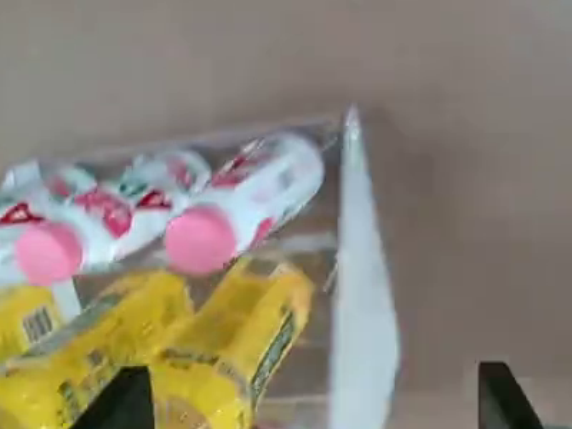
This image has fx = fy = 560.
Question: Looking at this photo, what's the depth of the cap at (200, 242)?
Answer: 325 mm

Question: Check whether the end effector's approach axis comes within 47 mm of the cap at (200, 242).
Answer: no

